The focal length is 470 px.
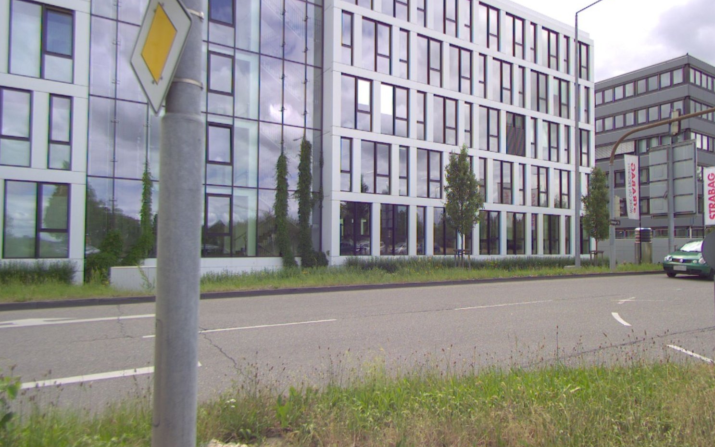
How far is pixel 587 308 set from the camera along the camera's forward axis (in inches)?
370

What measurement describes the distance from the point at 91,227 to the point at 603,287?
2291cm

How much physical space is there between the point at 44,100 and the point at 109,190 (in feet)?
13.8

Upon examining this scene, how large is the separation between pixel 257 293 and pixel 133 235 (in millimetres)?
15237

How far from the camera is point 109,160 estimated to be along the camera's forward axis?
22018 millimetres

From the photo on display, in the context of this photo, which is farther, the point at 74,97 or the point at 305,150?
the point at 305,150

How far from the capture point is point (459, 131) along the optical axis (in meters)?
31.5

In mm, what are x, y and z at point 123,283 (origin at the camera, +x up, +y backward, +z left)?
(-1409, -11795, 5673)

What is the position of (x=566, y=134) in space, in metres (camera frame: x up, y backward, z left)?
(6.99, -37.69, -17.01)

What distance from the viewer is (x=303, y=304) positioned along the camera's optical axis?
31.3ft

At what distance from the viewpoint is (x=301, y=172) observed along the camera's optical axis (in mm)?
26720

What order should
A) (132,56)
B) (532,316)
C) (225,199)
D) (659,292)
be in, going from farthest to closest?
(225,199), (659,292), (532,316), (132,56)

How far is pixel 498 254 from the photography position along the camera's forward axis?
33.1 m

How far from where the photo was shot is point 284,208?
2621 cm

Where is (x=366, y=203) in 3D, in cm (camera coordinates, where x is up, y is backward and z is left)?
(137, -3341, -64)

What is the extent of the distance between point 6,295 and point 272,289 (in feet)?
16.8

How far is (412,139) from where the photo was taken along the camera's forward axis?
2948cm

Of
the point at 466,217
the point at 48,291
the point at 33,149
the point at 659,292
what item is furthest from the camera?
the point at 466,217

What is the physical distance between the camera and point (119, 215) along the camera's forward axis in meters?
22.3

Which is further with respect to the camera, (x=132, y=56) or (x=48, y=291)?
(x=48, y=291)

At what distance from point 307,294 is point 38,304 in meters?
5.15

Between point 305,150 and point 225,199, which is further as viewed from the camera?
point 225,199

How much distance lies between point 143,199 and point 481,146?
21.5m
